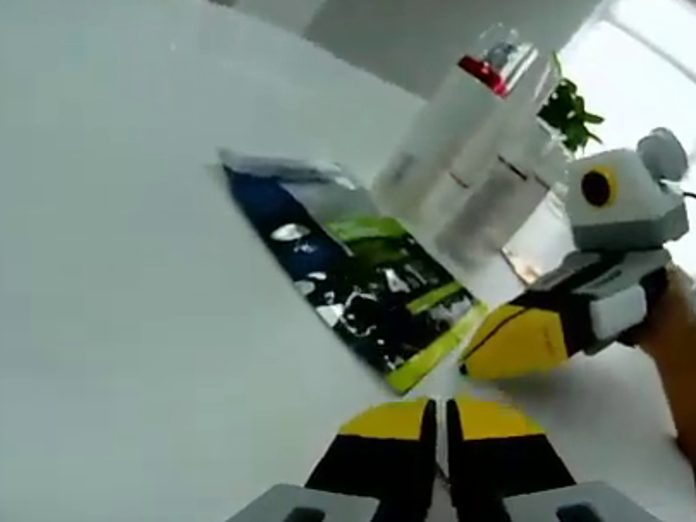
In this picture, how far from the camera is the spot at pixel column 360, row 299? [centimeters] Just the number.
17.0
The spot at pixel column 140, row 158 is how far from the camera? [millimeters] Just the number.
159
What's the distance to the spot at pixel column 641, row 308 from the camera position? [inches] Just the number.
5.5
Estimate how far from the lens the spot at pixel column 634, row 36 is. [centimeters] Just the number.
148.8
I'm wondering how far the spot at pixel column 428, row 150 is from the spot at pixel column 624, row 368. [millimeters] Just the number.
291
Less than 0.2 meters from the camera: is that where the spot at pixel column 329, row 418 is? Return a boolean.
True
